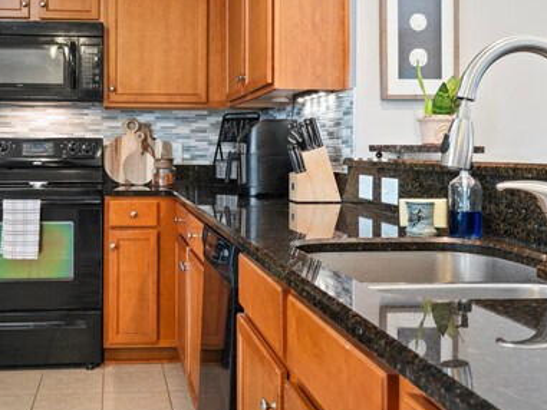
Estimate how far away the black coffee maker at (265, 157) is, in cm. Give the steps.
Edge pixels: (265, 118), (265, 197)
Physical size ~ 35.1 cm
Size in pixels = 197 - 118 = 79 px
Focal length ~ 650 px
Distance = focal length * physical size / size in pixels = 650 * 35.1 / 79 = 288.8 cm
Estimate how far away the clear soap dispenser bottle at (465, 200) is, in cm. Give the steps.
Edge pixels: (465, 169), (464, 238)
Physical size ~ 15.9 cm
Size in pixels = sqrt((465 - 464)**2 + (238 - 169)**2) = 69 px
Distance = focal length * physical size / size in pixels = 650 * 15.9 / 69 = 149.8 cm
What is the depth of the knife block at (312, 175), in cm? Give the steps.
Edge pixels: (321, 146), (321, 203)
Physical size ~ 22.2 cm
Size in pixels = 203 - 146 = 57 px
Distance = focal length * physical size / size in pixels = 650 * 22.2 / 57 = 253.2 cm
